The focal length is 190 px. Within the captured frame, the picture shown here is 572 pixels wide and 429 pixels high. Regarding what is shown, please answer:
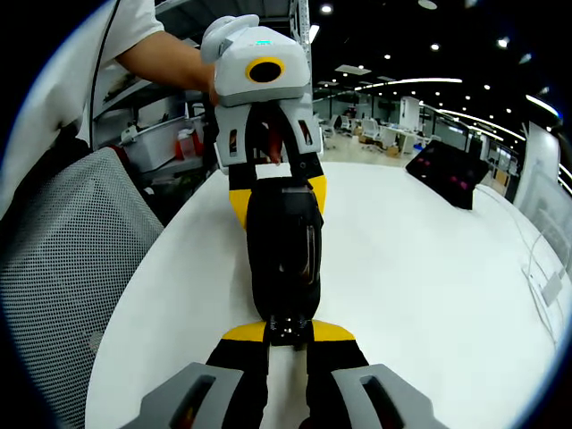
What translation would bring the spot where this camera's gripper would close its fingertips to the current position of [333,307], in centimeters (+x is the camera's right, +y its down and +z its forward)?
(3.2, 0.3, 1.4)

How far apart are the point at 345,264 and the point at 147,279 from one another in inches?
8.41

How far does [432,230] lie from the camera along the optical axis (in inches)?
8.66

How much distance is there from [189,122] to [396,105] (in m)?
5.91

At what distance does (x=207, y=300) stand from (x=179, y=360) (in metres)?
0.06

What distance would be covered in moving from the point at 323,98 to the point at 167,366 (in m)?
6.20

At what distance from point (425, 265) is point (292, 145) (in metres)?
0.19

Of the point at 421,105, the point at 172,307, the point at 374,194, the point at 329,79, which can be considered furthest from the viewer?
the point at 329,79

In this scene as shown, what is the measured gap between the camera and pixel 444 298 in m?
0.13

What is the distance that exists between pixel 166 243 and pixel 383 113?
21.140 ft

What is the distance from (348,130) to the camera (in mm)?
4623

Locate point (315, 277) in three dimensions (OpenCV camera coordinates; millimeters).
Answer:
(16, 31, 115)

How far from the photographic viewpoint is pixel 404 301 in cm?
13.6

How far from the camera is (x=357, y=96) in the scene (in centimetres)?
449.1

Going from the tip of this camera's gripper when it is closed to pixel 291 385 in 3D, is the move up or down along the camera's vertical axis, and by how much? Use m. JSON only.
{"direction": "down", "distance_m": 0.038}

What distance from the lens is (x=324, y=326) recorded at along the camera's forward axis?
94 millimetres

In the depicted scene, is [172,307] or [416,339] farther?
[172,307]

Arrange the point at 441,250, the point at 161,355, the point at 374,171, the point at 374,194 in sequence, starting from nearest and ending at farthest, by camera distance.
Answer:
the point at 161,355
the point at 441,250
the point at 374,194
the point at 374,171

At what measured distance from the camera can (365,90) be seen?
4.33 m

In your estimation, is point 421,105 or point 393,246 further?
point 421,105

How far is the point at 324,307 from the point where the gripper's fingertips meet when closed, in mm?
29

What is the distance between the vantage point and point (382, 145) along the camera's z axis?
11.437 ft

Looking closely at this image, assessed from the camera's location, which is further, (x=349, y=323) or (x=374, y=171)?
(x=374, y=171)

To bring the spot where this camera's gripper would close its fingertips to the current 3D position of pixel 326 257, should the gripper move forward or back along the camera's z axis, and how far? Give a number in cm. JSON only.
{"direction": "forward", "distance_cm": 6.5}

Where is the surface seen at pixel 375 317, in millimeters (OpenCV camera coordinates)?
(69, 72, 128)

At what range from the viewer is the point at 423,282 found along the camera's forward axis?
14.9 centimetres

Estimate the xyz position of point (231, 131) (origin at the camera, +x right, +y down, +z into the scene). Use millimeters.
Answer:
(-52, -85, 148)
